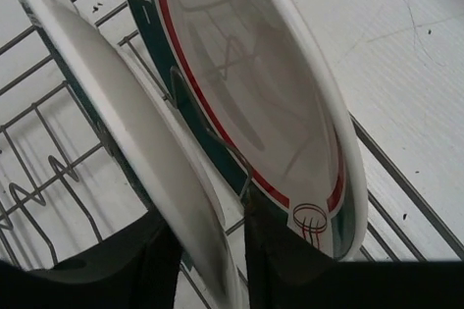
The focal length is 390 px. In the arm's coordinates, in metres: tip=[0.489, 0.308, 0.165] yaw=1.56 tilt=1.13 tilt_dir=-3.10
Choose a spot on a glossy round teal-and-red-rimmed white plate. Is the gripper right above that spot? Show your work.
Glossy round teal-and-red-rimmed white plate: pixel (217, 20)
Going straight down, the gripper lands at: (213, 195)
Gap right in the picture ~ -0.004 m
Gap up in the picture ~ 0.093 m
Picture right, in the arm's axes = (cos(yaw), sin(yaw)) = (cos(1.56), sin(1.56)) = (0.011, 1.000)
Picture up, in the arm's axes = (-sin(yaw), cos(yaw)) = (-1.000, 0.011)
Move = gap right * picture right + gap up * picture up = -0.004 * (0.011, 1.000) + 0.093 * (-1.000, 0.011) = (-0.093, -0.003) m
New position = tip + move = (0.489, 0.308) + (-0.093, -0.003) = (0.396, 0.305) m
Length of the move = sqrt((-0.093)**2 + (-0.003)**2) = 0.093 m
Lined up (within 0.02 m)? 0.093 >= 0.02, so no
